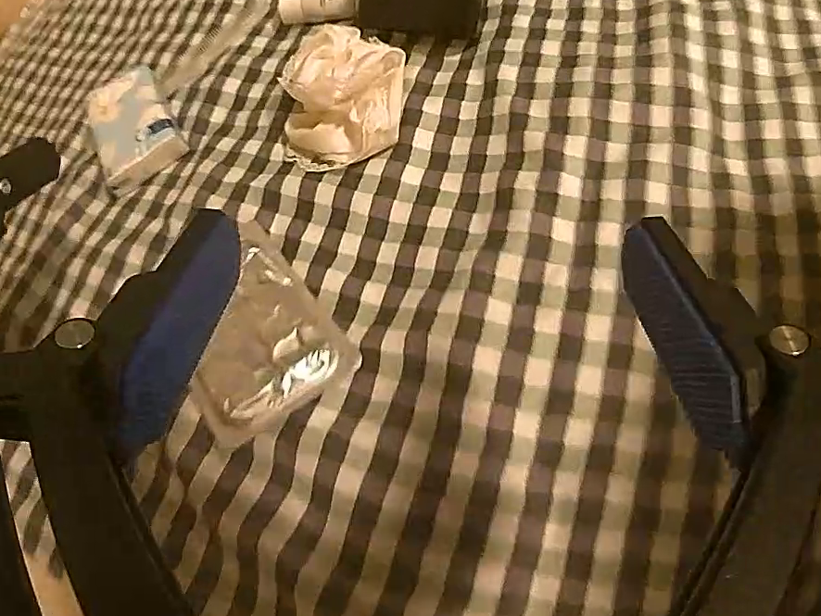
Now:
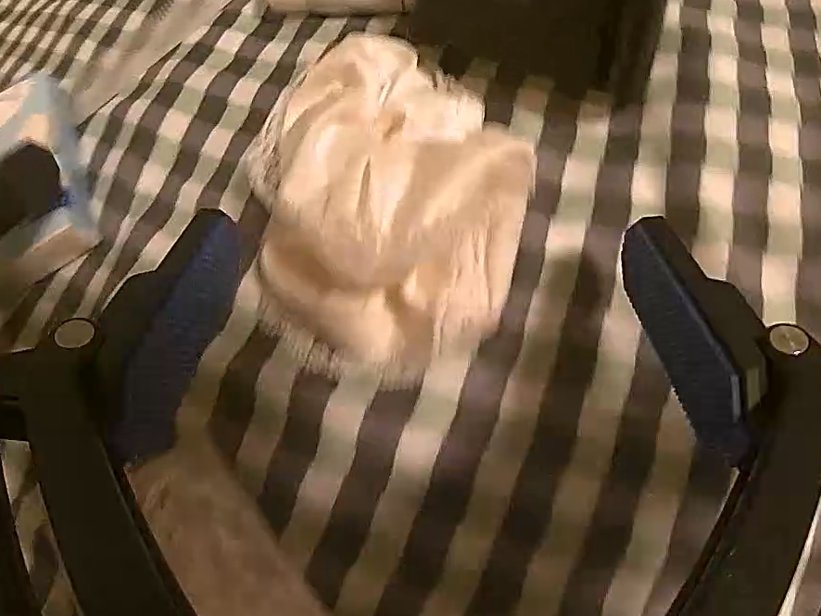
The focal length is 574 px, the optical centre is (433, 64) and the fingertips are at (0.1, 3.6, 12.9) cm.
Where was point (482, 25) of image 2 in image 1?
[393, 13]
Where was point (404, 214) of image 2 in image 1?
[349, 81]
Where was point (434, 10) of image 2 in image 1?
[367, 9]
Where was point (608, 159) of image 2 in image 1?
[458, 69]
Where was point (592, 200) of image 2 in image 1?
[447, 86]
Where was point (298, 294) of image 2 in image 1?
[304, 133]
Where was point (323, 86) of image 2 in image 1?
[313, 46]
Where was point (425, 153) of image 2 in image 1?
[360, 59]
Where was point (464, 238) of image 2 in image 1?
[374, 88]
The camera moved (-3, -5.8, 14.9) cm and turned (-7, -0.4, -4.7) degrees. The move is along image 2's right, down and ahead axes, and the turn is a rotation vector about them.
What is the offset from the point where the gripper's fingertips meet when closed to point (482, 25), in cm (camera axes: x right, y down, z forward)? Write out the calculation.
In image 1: (393, 13)
Lens distortion: small
Without the rotation = (393, 13) rotated by (7, 0.4, 4.7) degrees = (404, -62)
Parallax in y = -62 - 25 = -87 px
Pixels from centre = -62 - 64 = -126 px
Depth = (focal length · move down - pixels from centre · move ahead) / parallax = (574 · (-5.8) - (-126) · 14.9) / (-87) = (-3329.2 - (-1877.4)) / (-87) = -1451.8 / (-87) = 16.7 cm
Right of the camera = (x - centre x) · depth / focal length = (482 - 433) · 16.7 / 574 = 1.4 cm
Down from the camera = (y - centre y) · depth / focal length = (25 - 64) · 16.7 / 574 = -1.1 cm
From the fingertips = (right, down, depth) - fingertips = (1.4, -1.1, 16.7) - (0.1, 3.6, 12.9) = (1.3, -4.7, 3.8) cm
Would the fingertips close on that exact spot? no
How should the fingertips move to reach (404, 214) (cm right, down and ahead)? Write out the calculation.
In image 1: (349, 81)
Lens distortion: small
Without the rotation = (349, 81) rotated by (7, 0.4, 4.7) degrees = (354, 4)
Parallax in y = 4 - 214 = -210 px
Pixels from centre = 4 - 64 = -60 px
Depth = (focal length · move down - pixels from centre · move ahead) / parallax = (574 · (-5.8) - (-60) · 14.9) / (-210) = (-3329.2 - (-894)) / (-210) = -2435.2 / (-210) = 11.6 cm
Right of the camera = (x - centre x) · depth / focal length = (404 - 433) · 11.6 / 574 = -0.6 cm
Down from the camera = (y - centre y) · depth / focal length = (214 - 64) · 11.6 / 574 = 3.0 cm
From the fingertips = (right, down, depth) - fingertips = (-0.6, 3.0, 11.6) - (0.1, 3.6, 12.9) = (-0.7, -0.6, -1.3) cm
Would the fingertips close on that exact spot? yes
